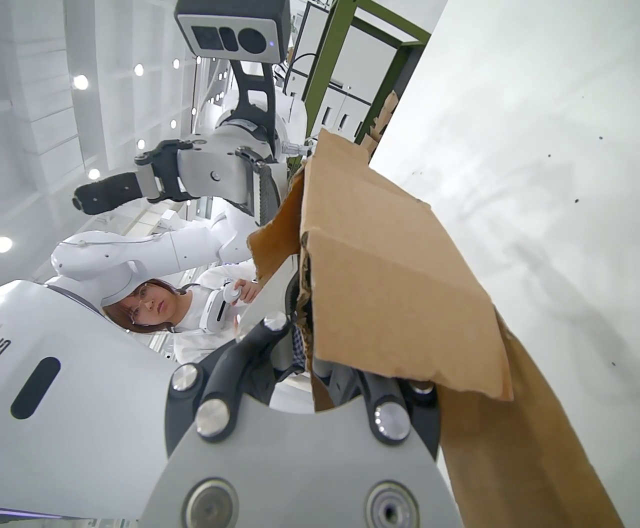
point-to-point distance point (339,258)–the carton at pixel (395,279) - 2.2 centimeters
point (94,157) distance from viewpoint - 373.9 centimeters
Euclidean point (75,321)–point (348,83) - 135.6 centimeters
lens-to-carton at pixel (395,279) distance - 8.2 centimeters
